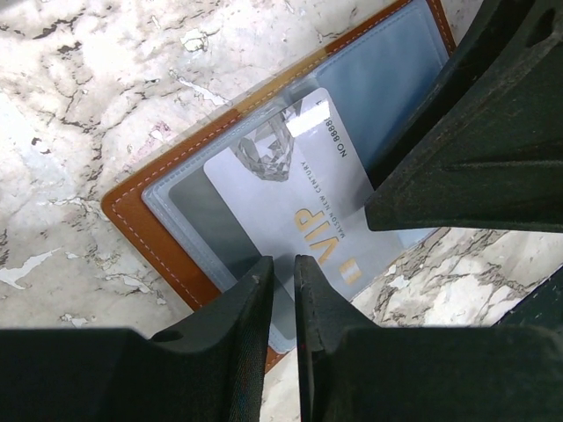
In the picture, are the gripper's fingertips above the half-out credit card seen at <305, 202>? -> No.
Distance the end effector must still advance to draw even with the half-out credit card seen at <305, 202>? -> Roughly 17 mm ahead of the tips.
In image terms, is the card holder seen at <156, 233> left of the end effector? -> Yes.
